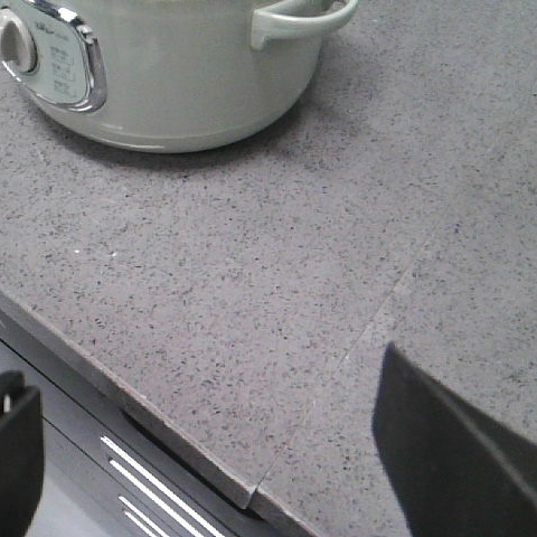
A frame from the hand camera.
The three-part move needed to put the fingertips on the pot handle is 4.0 cm to the right, 8.5 cm up and 24.2 cm forward.
